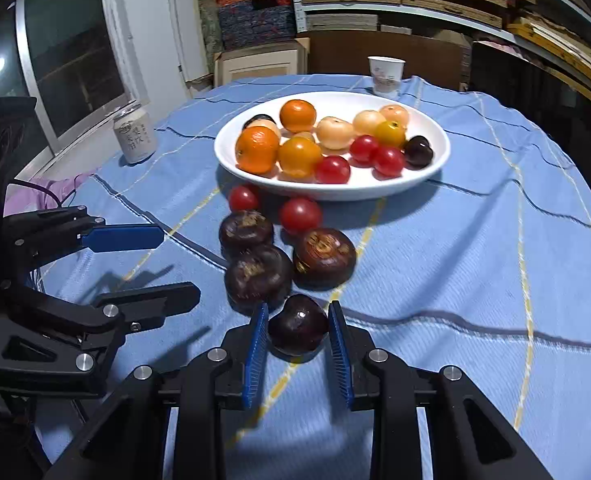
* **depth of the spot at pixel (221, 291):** 16.4 cm
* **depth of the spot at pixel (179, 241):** 20.3 cm
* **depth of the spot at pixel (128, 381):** 5.7 cm
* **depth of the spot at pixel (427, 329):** 11.7 cm
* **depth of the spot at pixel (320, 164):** 19.8 cm
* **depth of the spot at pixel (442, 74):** 89.0 cm
